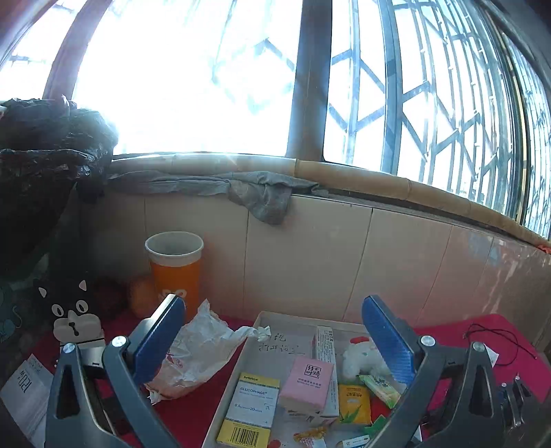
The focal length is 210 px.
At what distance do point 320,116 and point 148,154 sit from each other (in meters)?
0.436

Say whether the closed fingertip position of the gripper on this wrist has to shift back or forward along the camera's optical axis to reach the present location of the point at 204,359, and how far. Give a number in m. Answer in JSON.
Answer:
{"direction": "forward", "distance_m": 0.063}

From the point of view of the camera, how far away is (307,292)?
364 millimetres

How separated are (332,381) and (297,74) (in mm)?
569

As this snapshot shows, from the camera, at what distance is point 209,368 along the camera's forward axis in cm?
18.8

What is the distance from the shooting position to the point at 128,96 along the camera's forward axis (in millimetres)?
435

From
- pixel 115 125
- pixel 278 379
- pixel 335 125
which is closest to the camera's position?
pixel 278 379

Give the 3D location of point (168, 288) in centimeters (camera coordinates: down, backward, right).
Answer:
(7.9, -27.0, -14.8)

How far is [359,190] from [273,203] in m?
0.157

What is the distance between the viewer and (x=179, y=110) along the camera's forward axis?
44.9cm

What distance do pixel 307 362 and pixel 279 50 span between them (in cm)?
66.4

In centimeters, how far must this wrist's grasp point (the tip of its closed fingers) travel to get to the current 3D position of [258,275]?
23.3

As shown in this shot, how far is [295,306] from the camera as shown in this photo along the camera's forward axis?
0.374 metres

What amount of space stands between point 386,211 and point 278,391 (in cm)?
31.8

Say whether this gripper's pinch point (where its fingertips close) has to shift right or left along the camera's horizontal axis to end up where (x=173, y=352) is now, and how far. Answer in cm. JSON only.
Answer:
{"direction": "left", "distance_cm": 11.4}

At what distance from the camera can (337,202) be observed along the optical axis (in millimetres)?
318

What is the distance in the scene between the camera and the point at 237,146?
1.537 ft

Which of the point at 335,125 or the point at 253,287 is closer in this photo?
the point at 253,287

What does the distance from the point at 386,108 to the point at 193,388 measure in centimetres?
65.7

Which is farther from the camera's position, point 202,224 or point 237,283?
point 237,283

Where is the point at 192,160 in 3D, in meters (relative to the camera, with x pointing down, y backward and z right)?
(-0.125, -0.332, -0.139)

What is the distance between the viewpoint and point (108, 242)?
14.15 inches

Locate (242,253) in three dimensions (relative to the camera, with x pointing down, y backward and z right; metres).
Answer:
(0.033, -0.349, -0.051)

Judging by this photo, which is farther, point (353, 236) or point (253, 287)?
point (253, 287)

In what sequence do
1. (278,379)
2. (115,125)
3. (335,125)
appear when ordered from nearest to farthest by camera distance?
1. (278,379)
2. (115,125)
3. (335,125)

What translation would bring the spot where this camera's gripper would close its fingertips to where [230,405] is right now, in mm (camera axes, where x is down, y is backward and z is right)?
(177, -64, -52)

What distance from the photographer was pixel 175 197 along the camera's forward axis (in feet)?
1.070
